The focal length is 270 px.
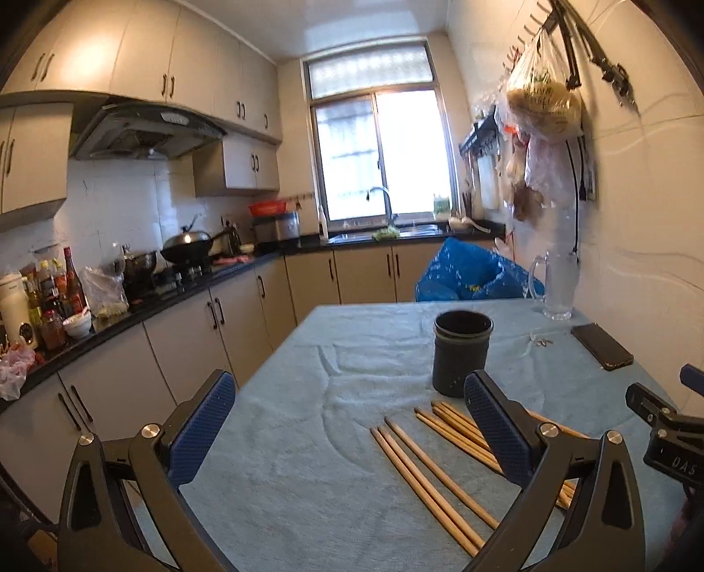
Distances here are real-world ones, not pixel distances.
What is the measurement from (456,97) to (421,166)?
0.706m

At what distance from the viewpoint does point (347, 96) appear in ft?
6.274

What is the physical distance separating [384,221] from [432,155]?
70.1 cm

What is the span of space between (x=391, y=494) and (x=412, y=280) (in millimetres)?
1495

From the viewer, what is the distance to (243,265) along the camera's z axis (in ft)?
4.454

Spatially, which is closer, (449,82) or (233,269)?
(233,269)

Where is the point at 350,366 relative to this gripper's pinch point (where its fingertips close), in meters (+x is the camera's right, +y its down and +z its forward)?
(0.000, 0.090, 0.320)

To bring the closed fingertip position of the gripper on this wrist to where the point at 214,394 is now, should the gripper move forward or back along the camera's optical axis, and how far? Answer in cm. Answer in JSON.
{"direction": "back", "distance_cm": 4.1}

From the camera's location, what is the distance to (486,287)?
718mm

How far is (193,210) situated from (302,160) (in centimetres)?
101.5

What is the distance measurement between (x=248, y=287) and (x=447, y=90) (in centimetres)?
211.8

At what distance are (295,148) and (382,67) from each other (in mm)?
1132

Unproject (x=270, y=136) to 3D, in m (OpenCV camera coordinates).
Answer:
(-0.652, -1.275, 1.871)

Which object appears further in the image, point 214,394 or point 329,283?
point 329,283

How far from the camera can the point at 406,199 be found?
2110 mm

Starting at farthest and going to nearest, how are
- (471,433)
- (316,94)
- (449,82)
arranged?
1. (316,94)
2. (449,82)
3. (471,433)

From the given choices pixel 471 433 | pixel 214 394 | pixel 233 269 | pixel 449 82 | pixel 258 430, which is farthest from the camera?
pixel 449 82

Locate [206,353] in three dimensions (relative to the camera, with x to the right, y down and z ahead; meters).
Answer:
(-0.635, 0.268, 1.051)

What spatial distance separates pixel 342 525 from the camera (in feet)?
0.576

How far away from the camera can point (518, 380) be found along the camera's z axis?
33.6 cm

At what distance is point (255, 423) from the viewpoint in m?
0.320

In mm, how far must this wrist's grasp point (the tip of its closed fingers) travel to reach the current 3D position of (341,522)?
179

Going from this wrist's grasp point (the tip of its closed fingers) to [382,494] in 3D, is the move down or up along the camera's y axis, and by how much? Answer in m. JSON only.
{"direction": "down", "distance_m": 0.161}

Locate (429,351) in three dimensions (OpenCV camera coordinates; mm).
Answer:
(142, 105, 466)

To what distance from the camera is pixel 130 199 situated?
1069 mm

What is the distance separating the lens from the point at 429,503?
186 mm

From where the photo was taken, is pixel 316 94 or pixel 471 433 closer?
pixel 471 433
